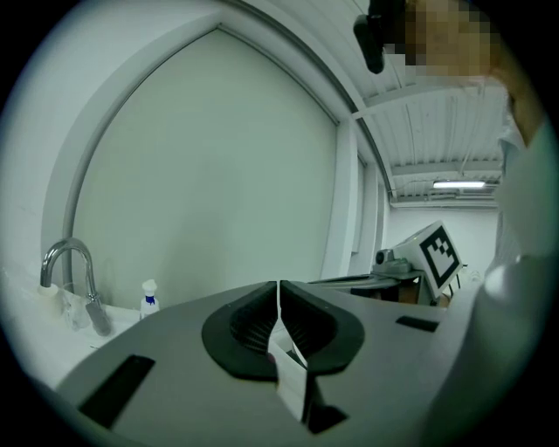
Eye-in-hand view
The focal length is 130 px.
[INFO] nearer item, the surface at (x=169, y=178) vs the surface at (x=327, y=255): The surface at (x=169, y=178)
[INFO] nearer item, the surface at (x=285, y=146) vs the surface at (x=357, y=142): The surface at (x=285, y=146)
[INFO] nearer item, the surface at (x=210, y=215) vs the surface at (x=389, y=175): The surface at (x=210, y=215)
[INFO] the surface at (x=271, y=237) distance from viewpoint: 706 mm
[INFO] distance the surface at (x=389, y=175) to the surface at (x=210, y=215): 2990 mm
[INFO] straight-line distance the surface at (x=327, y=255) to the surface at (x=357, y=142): 1555 mm
